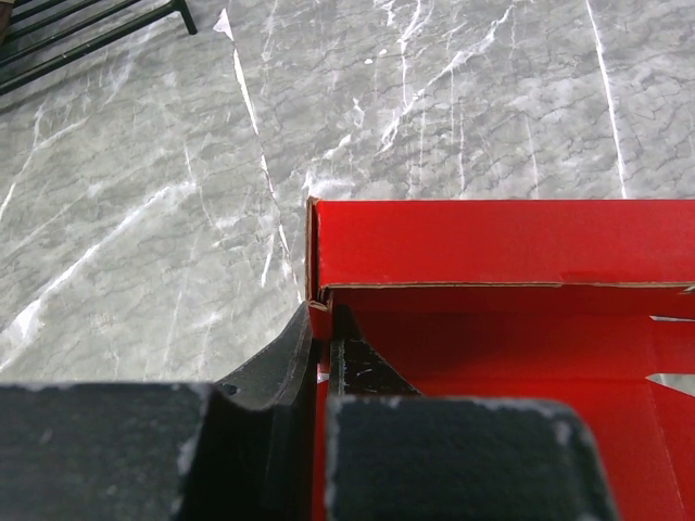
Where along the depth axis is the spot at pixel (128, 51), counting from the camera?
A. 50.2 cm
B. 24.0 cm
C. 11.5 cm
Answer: B
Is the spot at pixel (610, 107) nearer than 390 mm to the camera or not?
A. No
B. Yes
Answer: B
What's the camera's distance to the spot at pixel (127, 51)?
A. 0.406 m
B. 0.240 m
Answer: B
